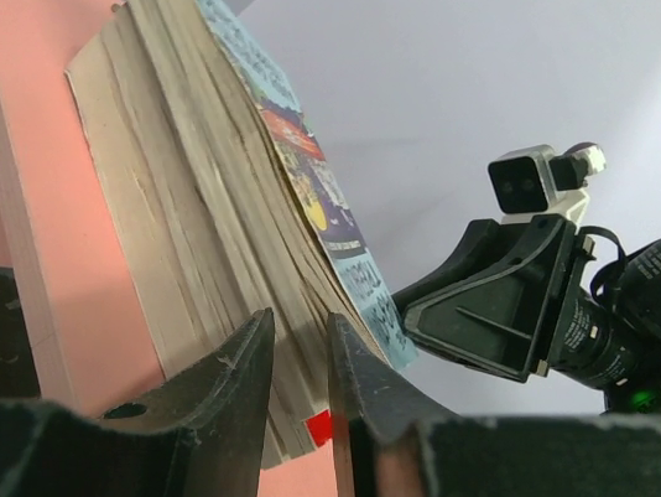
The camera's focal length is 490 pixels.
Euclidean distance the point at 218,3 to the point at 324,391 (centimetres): 17.7
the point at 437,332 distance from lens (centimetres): 25.9
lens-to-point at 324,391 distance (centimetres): 14.9
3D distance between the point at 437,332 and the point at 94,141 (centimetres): 19.1
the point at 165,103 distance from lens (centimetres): 18.8
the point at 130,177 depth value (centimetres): 19.7
